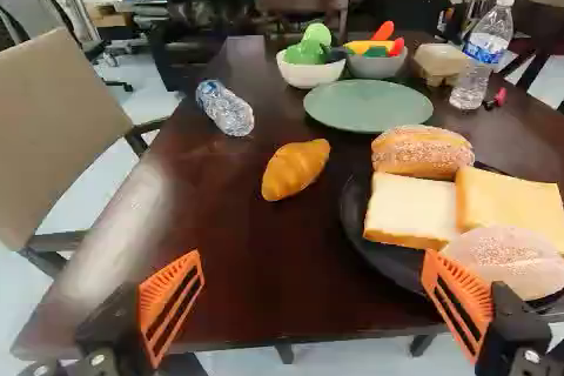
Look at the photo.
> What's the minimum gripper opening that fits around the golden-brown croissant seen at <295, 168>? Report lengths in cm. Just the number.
6.4
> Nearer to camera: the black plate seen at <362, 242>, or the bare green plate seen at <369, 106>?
black plate
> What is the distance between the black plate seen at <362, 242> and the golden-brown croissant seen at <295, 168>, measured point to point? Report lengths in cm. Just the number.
12.7
